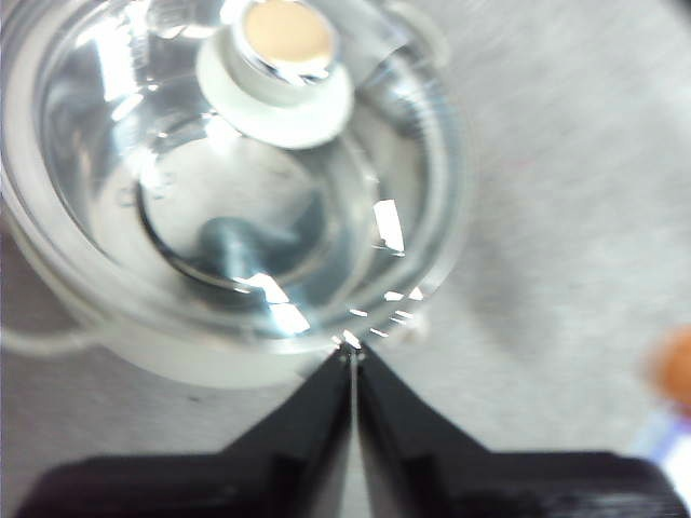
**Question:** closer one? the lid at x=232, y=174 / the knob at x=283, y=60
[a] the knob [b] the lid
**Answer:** a

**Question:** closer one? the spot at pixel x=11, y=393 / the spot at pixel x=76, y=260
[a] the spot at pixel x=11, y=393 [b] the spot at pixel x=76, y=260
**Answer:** b

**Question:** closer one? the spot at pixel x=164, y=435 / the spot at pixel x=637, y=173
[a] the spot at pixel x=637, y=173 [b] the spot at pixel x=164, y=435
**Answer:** b

